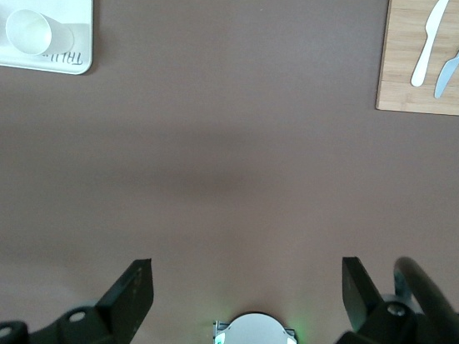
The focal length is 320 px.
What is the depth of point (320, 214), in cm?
68.4
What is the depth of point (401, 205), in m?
0.676
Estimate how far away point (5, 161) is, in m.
0.675
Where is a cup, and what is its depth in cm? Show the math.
Pixel: (34, 33)
Opposite edges: (39, 13), (39, 54)
Apparent size = 54 - 13 = 41 px
Physical size ≈ 7.1 cm
Distance from the camera = focal length · physical size / apparent size = 320 · 7.1 / 41 = 55.4 cm
